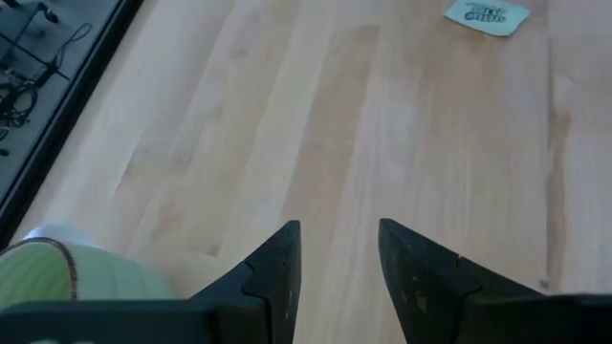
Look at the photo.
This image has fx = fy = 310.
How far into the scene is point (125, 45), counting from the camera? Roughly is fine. ~41cm
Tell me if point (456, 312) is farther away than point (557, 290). No
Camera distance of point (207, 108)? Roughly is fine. ~33cm
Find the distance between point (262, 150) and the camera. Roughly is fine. ~29cm
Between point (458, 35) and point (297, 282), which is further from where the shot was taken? Point (458, 35)
